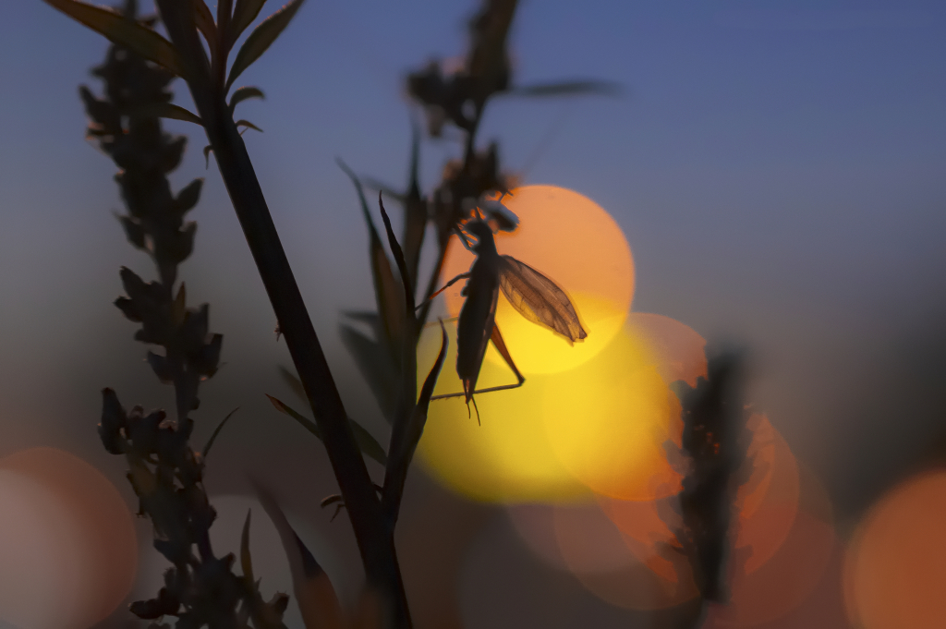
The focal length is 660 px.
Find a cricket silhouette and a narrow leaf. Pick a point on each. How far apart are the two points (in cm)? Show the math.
Cricket silhouette: at (487, 296), depth ≈ 7.5 cm
Narrow leaf: at (411, 436), depth ≈ 6.6 cm
Offset in the image plane ≈ 1.6 cm
Depth offset = 7.5 − 6.6 = 0.9 cm
Total distance = √(offset in the image plane² + depth offset²) = √(1.6² + 0.9²) = 1.8 cm
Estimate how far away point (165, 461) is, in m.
0.07
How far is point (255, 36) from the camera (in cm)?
6.6
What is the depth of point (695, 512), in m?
0.11
